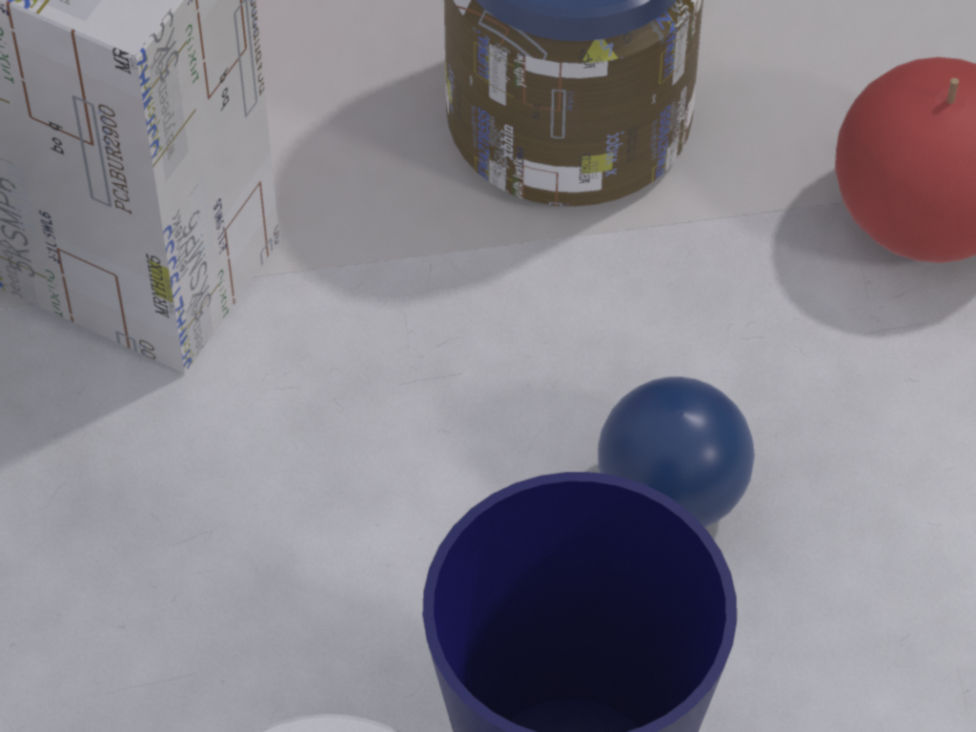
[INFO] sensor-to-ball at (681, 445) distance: 92.0 centimeters
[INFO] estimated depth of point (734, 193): 102.9 centimeters
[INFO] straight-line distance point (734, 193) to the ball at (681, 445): 14.0 centimeters
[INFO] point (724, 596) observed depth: 81.8 centimeters
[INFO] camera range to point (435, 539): 95.5 centimeters
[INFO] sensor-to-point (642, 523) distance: 84.5 centimeters
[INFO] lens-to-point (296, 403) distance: 98.3 centimeters
